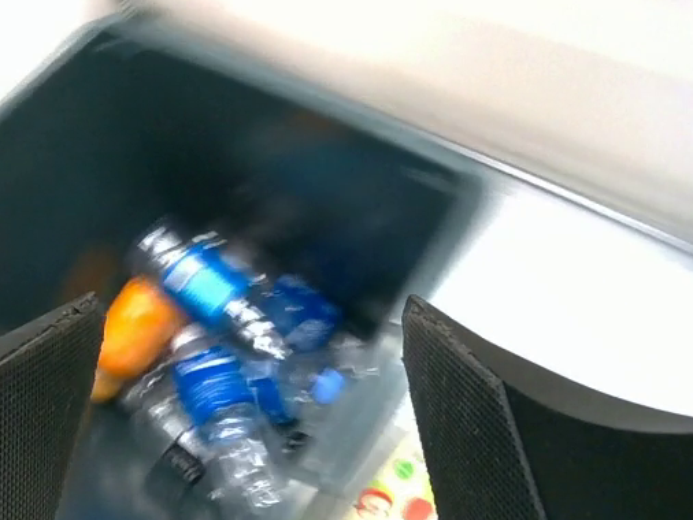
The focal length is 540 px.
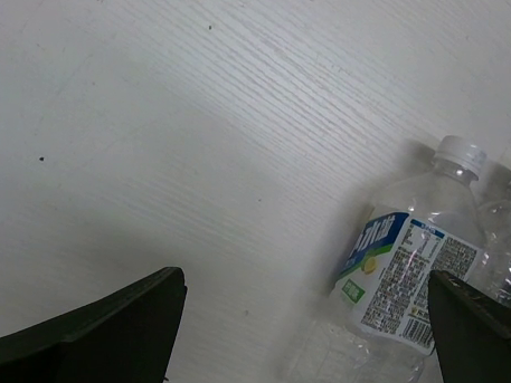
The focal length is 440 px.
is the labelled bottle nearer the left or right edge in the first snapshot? left
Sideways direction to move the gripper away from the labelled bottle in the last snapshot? left
